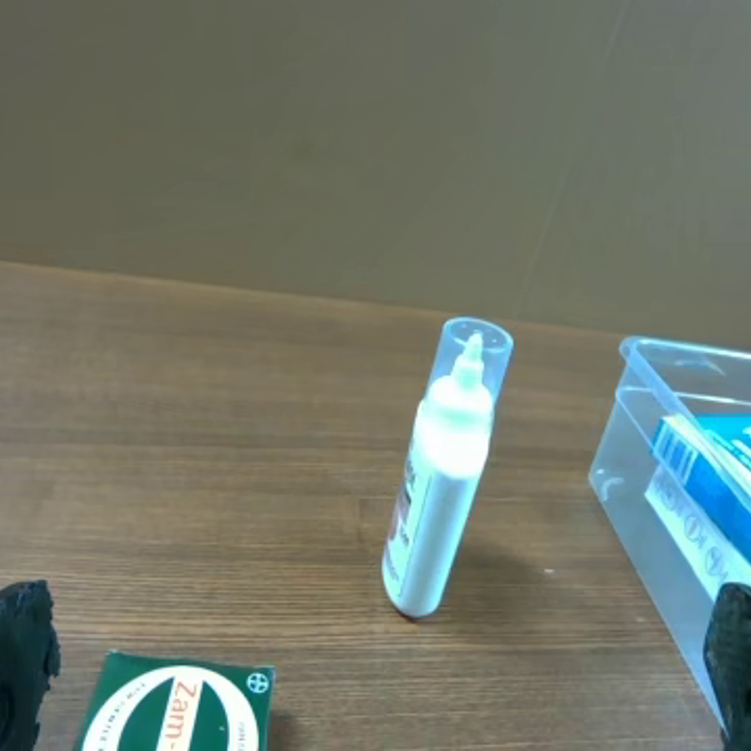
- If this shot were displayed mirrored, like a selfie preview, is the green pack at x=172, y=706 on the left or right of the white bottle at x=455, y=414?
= right
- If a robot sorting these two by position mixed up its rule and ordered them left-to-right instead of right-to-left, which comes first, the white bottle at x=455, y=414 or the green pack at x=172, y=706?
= the green pack
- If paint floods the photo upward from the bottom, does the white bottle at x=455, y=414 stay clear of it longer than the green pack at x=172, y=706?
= yes
